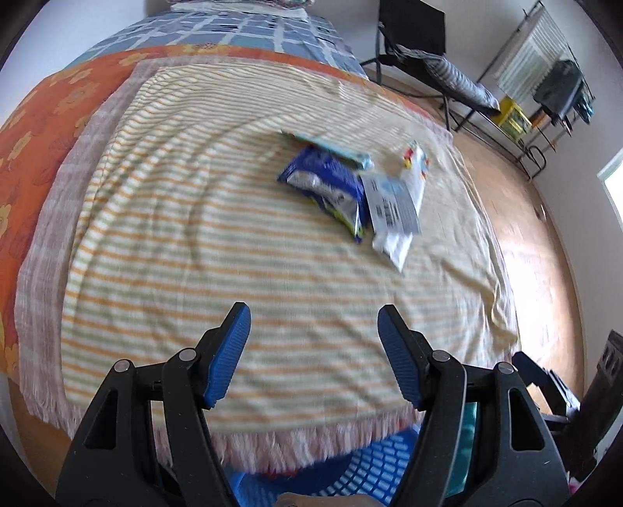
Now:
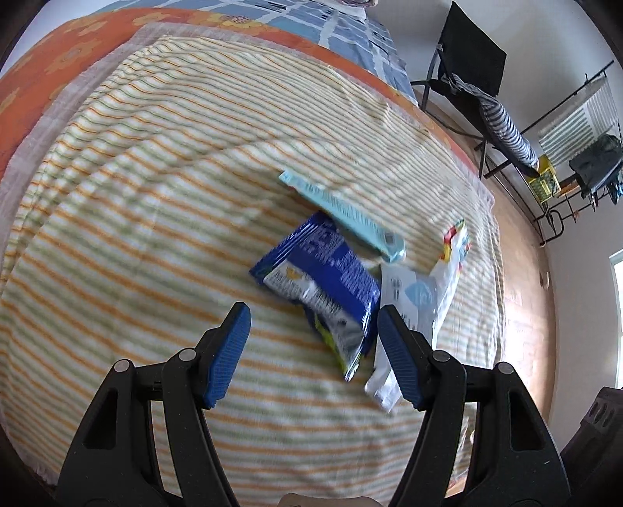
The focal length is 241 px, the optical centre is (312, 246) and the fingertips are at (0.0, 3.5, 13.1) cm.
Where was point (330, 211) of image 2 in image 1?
[316, 143]
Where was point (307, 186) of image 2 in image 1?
[298, 136]
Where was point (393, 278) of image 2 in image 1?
[370, 179]
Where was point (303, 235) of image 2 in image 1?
[303, 157]
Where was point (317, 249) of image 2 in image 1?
[314, 162]
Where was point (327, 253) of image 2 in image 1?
[321, 162]
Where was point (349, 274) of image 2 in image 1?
[337, 171]
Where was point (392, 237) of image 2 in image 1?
[361, 154]
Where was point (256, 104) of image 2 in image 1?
[250, 99]
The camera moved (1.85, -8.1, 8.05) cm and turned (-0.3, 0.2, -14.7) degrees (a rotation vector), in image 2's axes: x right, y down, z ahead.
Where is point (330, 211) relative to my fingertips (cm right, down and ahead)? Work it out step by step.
Match in image 1: (316, 143)
Lens distortion: too large to triangulate
Depth ≈ 15.1 cm
Right of the camera = (x − centre x) × depth ÷ focal length = (330 − 312) × 15.1 ÷ 241 = 1.1 cm
Down from the camera = (y − centre y) × depth ÷ focal length = (211 − 246) × 15.1 ÷ 241 = -2.2 cm
From the fingertips = (right, down, depth) − fingertips = (1.1, -2.2, 15.1) − (0.0, 3.5, 13.1) = (1.1, -5.7, 2.0) cm
Between the fingers? no
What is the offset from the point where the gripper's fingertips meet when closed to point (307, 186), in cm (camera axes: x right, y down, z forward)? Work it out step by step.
Match in image 1: (298, 136)
Lens distortion: too large to triangulate
Depth ≈ 16.5 cm
Right of the camera = (x − centre x) × depth ÷ focal length = (307 − 312) × 16.5 ÷ 241 = -0.3 cm
Down from the camera = (y − centre y) × depth ÷ focal length = (186 − 246) × 16.5 ÷ 241 = -4.1 cm
From the fingertips = (right, down, depth) − fingertips = (-0.3, -4.1, 16.5) − (0.0, 3.5, 13.1) = (-0.3, -7.6, 3.4) cm
Between the fingers? no
